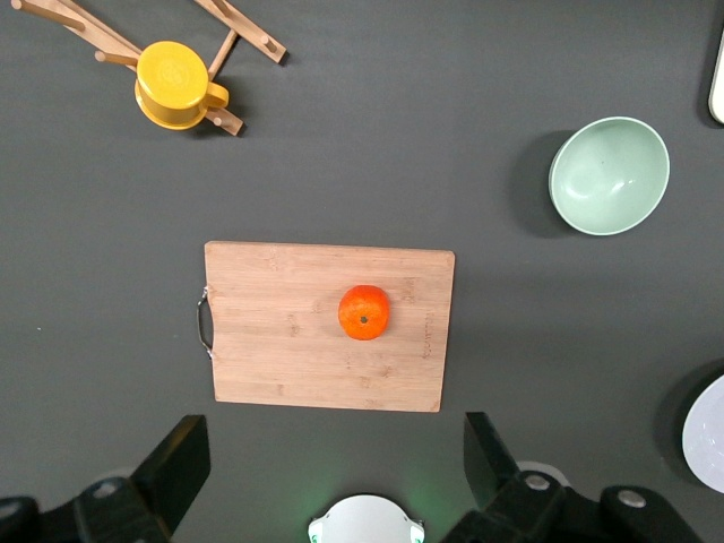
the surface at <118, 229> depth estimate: 59 centimeters
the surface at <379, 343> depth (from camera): 61 centimeters
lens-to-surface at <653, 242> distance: 58 centimeters
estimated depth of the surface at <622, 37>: 51 centimeters
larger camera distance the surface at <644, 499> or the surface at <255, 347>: The surface at <255, 347>
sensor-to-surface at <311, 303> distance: 60 centimeters
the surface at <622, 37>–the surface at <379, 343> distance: 48 centimeters
